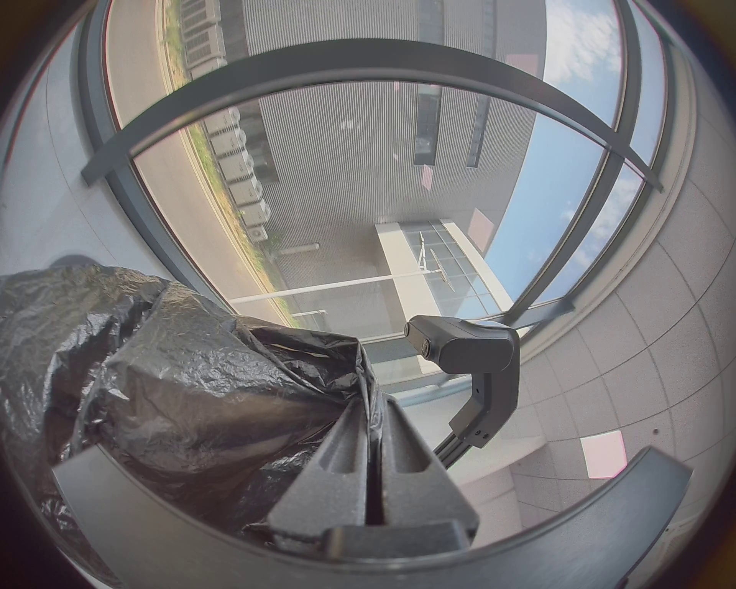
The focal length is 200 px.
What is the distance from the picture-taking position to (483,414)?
0.213 m

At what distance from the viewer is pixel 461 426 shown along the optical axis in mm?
226

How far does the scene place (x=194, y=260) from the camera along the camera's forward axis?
0.652 metres

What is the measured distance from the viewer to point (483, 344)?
0.167 meters

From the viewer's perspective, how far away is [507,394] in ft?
0.686

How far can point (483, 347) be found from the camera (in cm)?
16.7

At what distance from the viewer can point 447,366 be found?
6.49 inches

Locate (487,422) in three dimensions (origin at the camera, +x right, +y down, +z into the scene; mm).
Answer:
(159, 170, 214)

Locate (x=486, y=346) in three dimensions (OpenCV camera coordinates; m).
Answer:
(0.111, 0.047, 0.168)

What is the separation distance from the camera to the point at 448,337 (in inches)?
6.53

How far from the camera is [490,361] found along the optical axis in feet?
0.561
